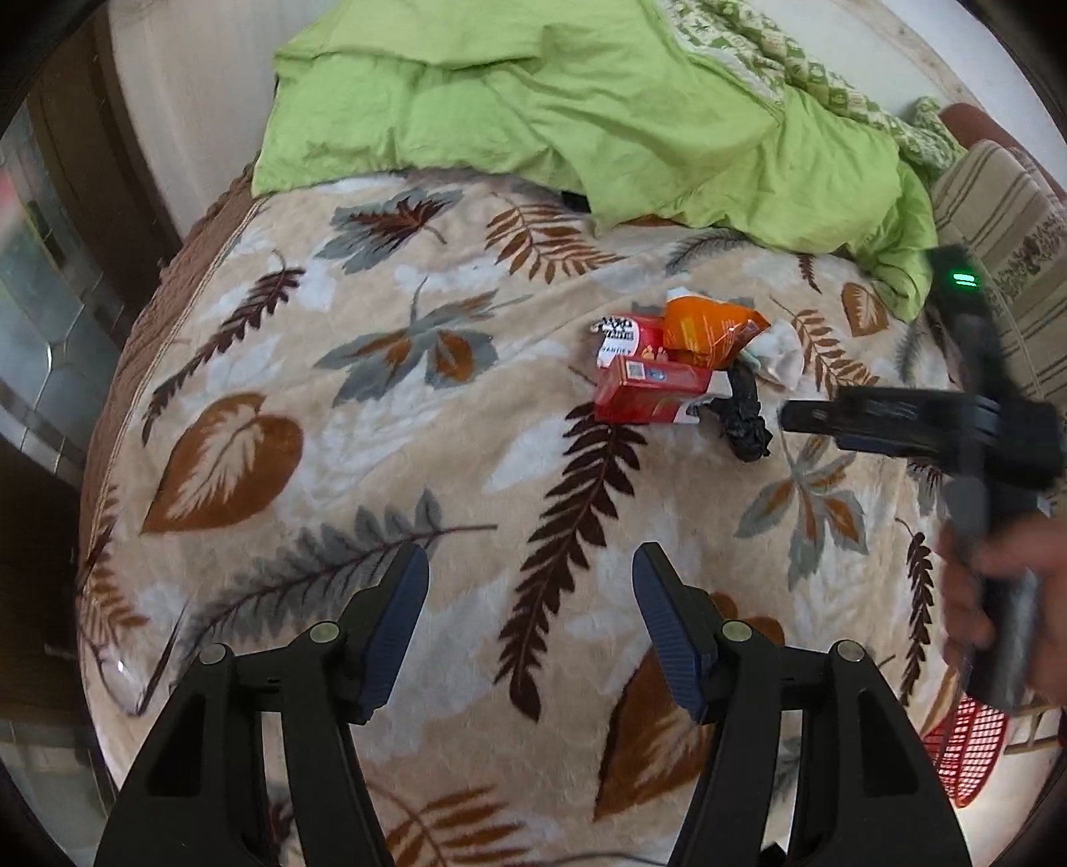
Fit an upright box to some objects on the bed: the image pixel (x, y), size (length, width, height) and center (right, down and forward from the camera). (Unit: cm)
- red cardboard box: [631, 390]; [9.1, 2.2, 5.3]; [8.9, -2.4, 27.9] cm

